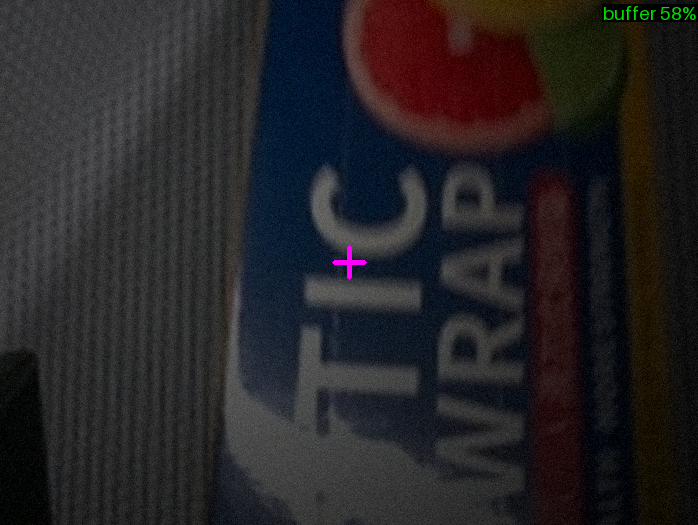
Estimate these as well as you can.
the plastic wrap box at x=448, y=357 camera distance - 111 mm.
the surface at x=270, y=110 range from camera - 127 mm.
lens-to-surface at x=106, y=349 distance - 226 mm.
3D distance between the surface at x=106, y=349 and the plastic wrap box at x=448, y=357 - 136 mm.
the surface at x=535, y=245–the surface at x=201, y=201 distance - 132 mm.
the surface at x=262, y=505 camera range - 105 mm.
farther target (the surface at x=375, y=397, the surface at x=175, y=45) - The surface at x=175, y=45.
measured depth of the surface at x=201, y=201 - 233 mm.
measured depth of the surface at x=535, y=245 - 116 mm.
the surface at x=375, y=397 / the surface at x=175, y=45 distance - 161 mm.
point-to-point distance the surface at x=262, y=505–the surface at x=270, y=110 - 52 mm.
